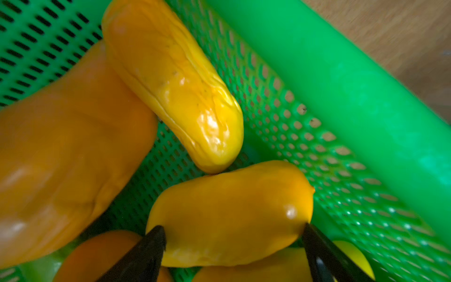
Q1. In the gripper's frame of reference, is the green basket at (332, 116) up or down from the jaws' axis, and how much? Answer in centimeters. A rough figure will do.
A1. up by 7

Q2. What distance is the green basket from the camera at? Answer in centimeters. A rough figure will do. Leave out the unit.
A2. 6

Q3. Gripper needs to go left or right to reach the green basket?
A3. right

